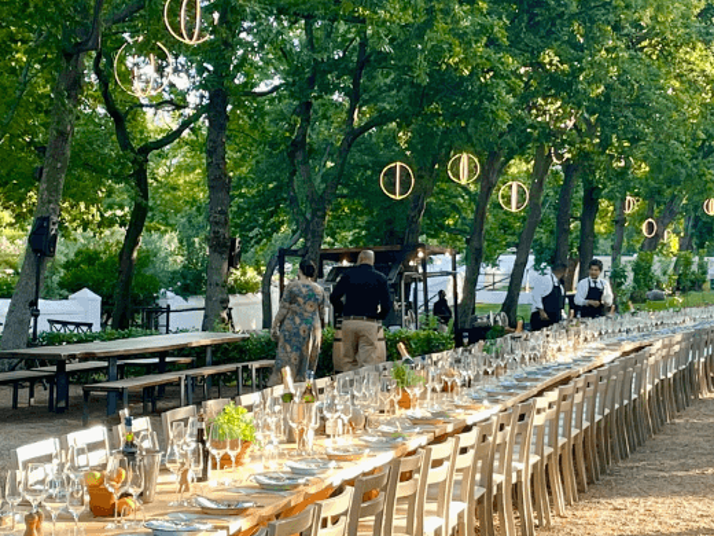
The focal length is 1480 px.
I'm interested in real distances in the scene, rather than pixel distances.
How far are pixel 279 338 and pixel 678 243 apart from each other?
4199 cm

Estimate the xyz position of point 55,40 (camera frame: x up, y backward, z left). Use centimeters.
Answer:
(295, -1946, 393)

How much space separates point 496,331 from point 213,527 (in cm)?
2215

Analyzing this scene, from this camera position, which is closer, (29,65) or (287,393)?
(287,393)

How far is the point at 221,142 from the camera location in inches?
896

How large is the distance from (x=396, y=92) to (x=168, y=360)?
5596 millimetres

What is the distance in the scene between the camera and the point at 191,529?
224 inches

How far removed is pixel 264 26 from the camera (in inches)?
809

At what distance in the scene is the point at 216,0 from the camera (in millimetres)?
19606

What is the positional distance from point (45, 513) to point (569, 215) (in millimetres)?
27326

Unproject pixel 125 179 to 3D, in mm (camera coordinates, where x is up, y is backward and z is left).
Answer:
(1651, -27889, 4343)

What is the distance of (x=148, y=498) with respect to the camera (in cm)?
643

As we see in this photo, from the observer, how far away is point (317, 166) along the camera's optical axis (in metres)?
27.3

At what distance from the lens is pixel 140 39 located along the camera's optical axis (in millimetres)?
23079

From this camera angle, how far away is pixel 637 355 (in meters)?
14.7

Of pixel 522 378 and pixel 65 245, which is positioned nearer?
pixel 522 378

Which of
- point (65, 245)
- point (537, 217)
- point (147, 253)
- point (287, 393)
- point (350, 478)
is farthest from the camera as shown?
point (65, 245)

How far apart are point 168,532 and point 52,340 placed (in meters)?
17.8

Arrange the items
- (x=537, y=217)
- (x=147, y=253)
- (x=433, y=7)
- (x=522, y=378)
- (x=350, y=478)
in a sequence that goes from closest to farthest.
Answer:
(x=350, y=478) → (x=522, y=378) → (x=433, y=7) → (x=537, y=217) → (x=147, y=253)

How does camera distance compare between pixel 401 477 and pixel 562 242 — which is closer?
pixel 401 477

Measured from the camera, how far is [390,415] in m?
9.85

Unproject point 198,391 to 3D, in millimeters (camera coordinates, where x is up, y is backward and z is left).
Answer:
(-1640, -19655, 2116)

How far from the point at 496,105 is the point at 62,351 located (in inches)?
327
